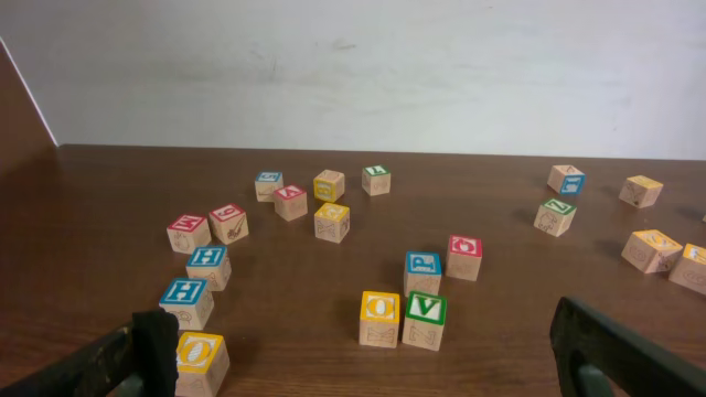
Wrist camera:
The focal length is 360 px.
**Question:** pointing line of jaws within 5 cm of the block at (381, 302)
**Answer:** No.

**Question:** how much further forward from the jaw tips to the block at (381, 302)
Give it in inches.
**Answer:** 6 in.

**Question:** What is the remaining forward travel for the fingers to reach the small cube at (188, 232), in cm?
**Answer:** 24 cm.

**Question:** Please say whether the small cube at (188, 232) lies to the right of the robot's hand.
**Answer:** No.

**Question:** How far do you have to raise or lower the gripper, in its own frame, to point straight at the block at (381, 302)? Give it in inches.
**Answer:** Down by 5 in.

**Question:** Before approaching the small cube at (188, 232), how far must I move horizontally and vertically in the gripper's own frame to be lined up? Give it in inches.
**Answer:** Left by 7 in, down by 5 in.

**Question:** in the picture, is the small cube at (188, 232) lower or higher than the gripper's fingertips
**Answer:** Higher.

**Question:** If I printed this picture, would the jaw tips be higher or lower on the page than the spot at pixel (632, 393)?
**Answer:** Higher.

